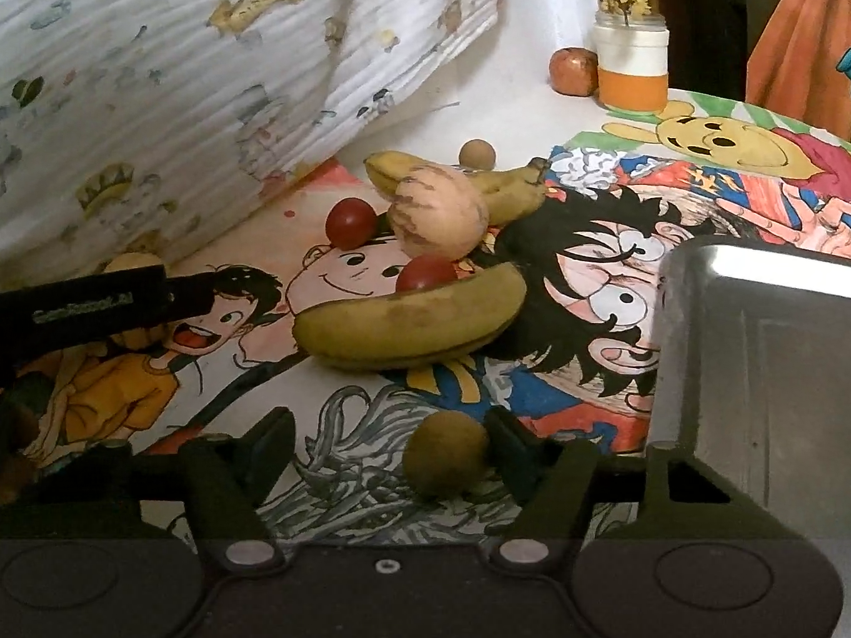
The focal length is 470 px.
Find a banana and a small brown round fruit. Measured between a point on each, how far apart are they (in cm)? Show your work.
Banana: pixel (405, 329), depth ≈ 18.2 cm
Small brown round fruit: pixel (571, 67), depth ≈ 44.9 cm
Offset in the image plane ≈ 34.2 cm
Depth offset = 44.9 - 18.2 = 26.7 cm
Total distance = √(offset in the image plane² + depth offset²) = √(34.2² + 26.7²) = 43.4 cm
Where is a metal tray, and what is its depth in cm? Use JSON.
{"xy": [769, 377], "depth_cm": 14.8}
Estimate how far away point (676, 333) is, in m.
0.169
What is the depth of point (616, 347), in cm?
18.5
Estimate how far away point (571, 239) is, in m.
0.252
